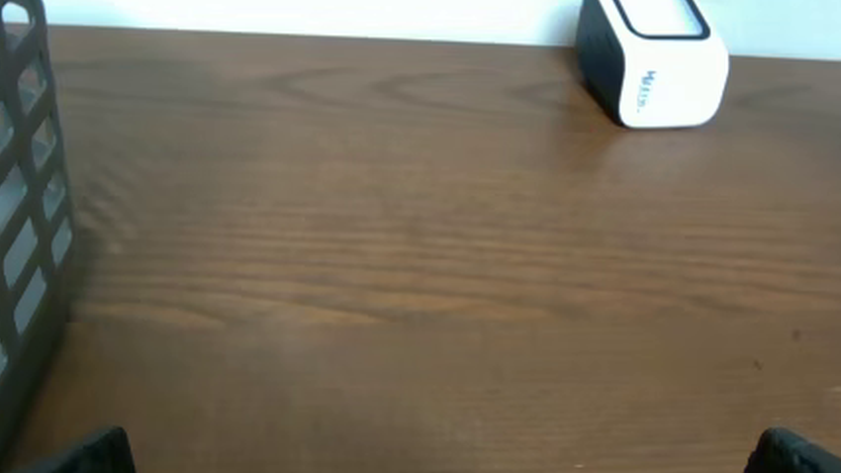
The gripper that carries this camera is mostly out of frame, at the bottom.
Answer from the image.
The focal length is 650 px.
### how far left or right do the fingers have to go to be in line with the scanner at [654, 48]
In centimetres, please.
15.5 right

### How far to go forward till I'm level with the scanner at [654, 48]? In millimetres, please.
400

